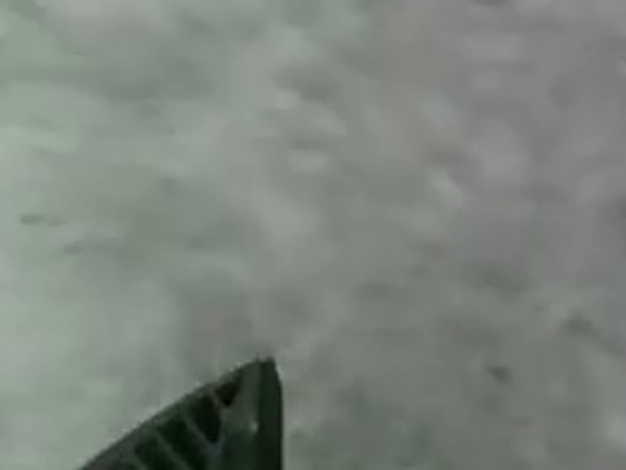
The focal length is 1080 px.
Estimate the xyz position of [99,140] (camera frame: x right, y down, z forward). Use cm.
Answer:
(-2.6, -1.2, 13.5)

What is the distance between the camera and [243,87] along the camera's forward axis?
0.450 feet

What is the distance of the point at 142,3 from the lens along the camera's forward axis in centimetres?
13.7

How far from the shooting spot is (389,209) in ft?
0.449

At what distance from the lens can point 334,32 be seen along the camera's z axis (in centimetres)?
13.8

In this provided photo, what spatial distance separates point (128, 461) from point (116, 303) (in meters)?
0.032

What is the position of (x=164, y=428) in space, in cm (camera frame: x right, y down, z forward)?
(-1.5, 2.0, 11.1)

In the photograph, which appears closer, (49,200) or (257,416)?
(257,416)

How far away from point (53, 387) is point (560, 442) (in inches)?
2.49

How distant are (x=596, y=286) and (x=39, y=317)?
70mm

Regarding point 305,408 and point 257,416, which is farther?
point 305,408

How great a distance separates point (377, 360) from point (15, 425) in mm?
44

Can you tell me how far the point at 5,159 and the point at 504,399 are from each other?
0.069 metres

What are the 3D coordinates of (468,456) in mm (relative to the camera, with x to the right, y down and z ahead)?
(20, 28, 135)

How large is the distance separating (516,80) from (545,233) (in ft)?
0.067

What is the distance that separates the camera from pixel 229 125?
13.6cm

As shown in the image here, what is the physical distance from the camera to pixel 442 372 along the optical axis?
0.445 ft

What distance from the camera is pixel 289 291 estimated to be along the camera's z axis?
5.32 inches

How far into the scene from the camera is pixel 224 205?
136 mm

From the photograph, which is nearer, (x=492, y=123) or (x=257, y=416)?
(x=257, y=416)

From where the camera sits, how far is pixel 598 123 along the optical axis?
14.0cm
